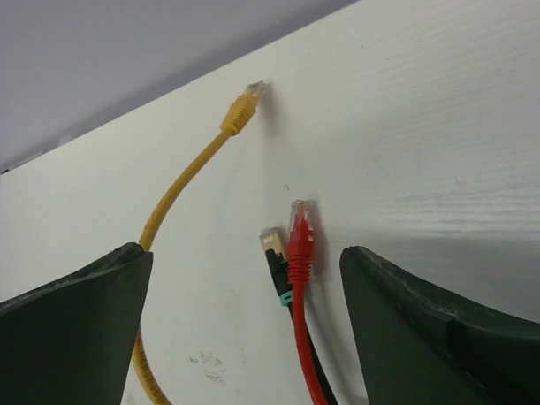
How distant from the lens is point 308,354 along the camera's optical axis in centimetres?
18.6

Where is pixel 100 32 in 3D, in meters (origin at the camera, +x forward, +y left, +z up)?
(0.233, 0.106, 0.106)

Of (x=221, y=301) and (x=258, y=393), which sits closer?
(x=258, y=393)

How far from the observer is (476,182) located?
156mm

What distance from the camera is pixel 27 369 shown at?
0.065 metres

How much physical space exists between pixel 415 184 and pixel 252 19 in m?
0.134

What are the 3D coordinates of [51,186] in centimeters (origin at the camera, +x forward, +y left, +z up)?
(48.8, 28.7, 2.2)

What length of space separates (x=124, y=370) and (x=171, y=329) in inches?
7.18

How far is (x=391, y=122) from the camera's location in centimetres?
18.2

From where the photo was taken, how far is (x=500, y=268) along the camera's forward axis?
0.149 metres

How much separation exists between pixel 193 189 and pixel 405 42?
16.9 centimetres

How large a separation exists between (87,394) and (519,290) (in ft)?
0.481

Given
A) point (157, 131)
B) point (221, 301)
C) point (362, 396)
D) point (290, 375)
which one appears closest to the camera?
point (362, 396)

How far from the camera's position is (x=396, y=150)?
17.9cm

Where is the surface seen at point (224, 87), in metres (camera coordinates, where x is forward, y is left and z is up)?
(0.265, 0.031, 0.079)

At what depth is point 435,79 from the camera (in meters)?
0.170

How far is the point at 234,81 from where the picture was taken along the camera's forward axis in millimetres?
258

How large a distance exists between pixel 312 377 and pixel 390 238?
7.4 centimetres

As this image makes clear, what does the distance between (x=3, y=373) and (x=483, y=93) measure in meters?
0.176

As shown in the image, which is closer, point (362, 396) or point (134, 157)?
point (362, 396)

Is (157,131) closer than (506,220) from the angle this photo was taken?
No

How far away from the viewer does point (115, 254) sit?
123mm

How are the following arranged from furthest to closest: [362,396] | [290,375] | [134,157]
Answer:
[134,157] > [290,375] > [362,396]
